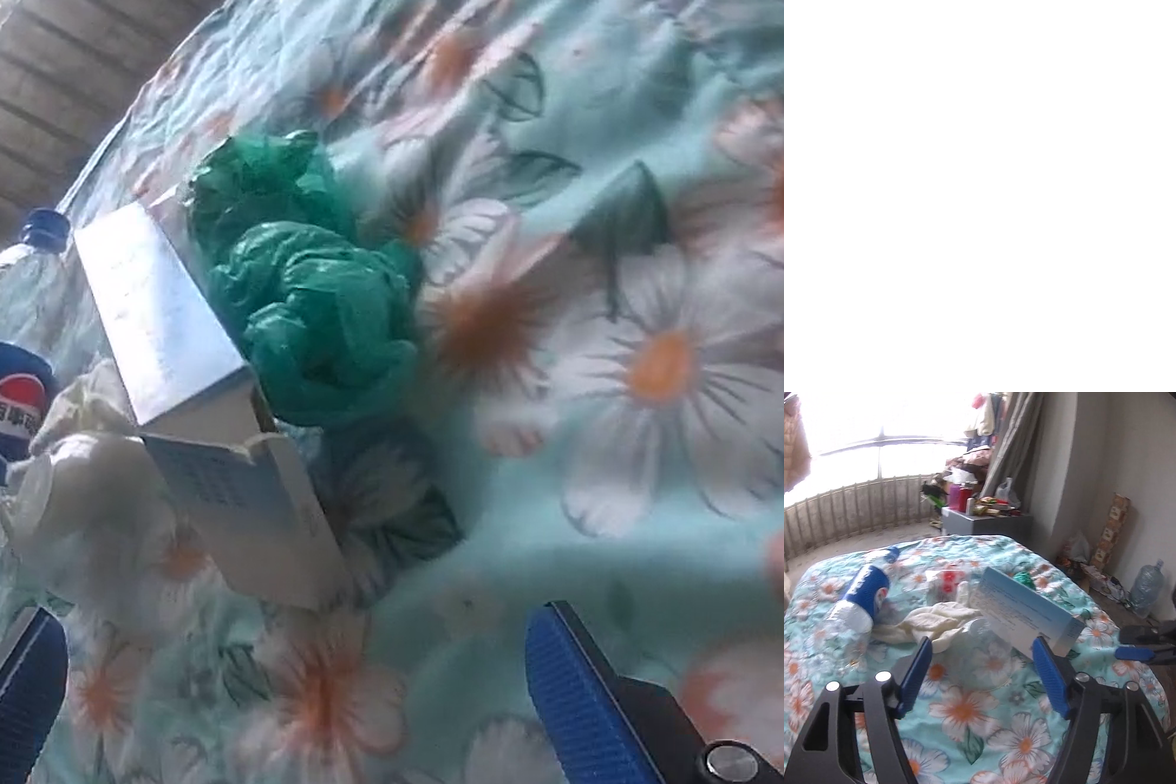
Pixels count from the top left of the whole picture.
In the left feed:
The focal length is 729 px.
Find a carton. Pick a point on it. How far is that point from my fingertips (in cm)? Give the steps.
Where the fingertips would meet: at (304, 635), depth ≈ 12.9 cm
Carton: at (209, 414), depth ≈ 16.8 cm
Ahead = object depth - fingertip depth = 16.8 - 12.9 = 3.9 cm
Right of the fingertips ≈ -2.2 cm
Down from the fingertips ≈ -4.1 cm
Distance = √(ahead² + right² + down²) = √(3.9² + (-2.2)² + (-4.1)²) = 6.1 cm
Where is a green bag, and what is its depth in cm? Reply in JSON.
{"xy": [316, 308], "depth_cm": 18.5}
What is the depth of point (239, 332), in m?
0.20
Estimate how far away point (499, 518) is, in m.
0.17
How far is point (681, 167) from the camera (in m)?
0.15
